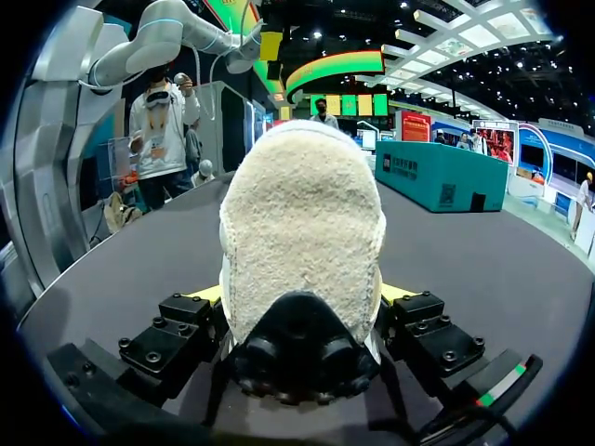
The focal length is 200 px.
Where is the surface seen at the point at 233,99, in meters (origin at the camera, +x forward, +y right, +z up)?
(4.720, -1.939, 3.253)

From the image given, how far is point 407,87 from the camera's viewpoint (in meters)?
5.57

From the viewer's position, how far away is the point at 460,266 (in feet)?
0.55

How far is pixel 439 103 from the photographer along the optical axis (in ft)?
18.08

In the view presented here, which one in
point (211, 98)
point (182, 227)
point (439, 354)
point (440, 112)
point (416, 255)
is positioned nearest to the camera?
point (439, 354)

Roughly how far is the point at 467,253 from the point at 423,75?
778.6 centimetres

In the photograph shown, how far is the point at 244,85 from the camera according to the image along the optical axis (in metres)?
5.30

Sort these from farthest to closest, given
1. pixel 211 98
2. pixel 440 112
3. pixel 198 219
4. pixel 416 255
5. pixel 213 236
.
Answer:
pixel 440 112 > pixel 211 98 > pixel 198 219 > pixel 213 236 > pixel 416 255

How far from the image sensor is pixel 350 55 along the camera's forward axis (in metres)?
4.47

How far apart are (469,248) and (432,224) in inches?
3.54

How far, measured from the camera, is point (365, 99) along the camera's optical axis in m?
5.75

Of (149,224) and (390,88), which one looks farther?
(390,88)

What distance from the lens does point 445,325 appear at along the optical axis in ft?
0.17

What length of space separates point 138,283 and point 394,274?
26.5 centimetres

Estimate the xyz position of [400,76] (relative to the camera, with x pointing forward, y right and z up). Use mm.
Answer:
(5220, 3577, 4989)

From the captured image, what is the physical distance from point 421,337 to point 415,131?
702.0 centimetres

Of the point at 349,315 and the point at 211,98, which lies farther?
the point at 211,98

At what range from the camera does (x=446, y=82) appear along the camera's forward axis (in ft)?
14.23

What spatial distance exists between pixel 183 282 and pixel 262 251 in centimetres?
15.6

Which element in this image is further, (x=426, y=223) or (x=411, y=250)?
(x=426, y=223)

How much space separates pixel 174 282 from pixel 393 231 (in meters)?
0.28

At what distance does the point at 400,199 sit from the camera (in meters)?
0.42

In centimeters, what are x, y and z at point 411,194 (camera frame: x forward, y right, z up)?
(42.1, 26.3, 4.6)
